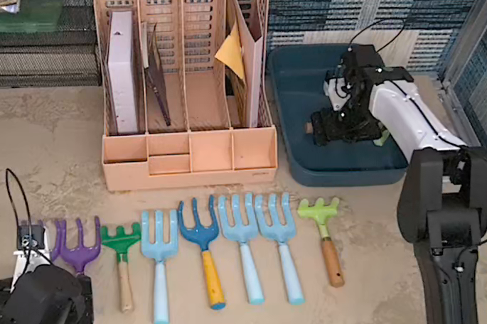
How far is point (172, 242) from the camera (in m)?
0.97
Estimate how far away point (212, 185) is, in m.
1.06
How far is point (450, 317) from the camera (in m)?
0.68
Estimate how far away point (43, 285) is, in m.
0.57
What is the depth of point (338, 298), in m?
0.91
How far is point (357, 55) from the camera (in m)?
0.94
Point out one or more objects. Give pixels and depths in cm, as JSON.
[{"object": "black mesh shelf rack", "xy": [52, 32], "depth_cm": 96.8}, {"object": "pink plastic desk organizer", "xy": [173, 64], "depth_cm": 122.3}, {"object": "green folder on shelf", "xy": [31, 16], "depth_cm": 103.2}, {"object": "white grey book", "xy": [122, 55], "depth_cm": 98.4}]
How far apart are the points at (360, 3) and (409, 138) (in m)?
0.50
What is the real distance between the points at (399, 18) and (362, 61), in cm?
31.8
